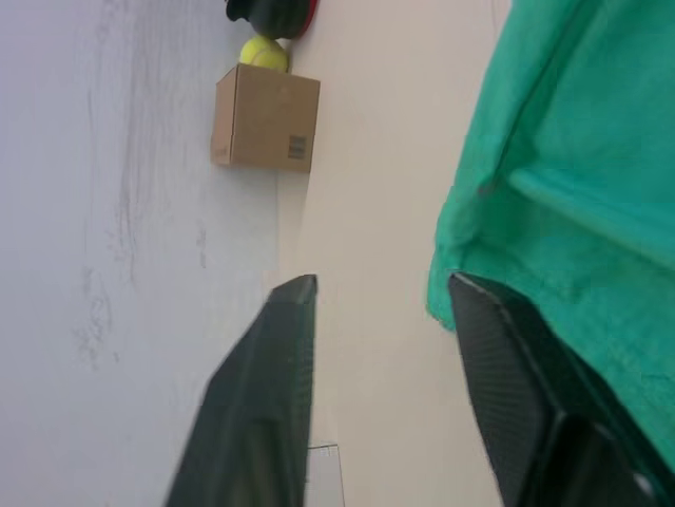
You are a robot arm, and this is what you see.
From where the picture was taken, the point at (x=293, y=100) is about 0.481 metres away.
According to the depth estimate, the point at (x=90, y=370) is 0.495 metres from the camera.
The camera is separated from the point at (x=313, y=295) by 0.092 metres.
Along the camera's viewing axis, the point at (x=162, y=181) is 0.562 metres out.
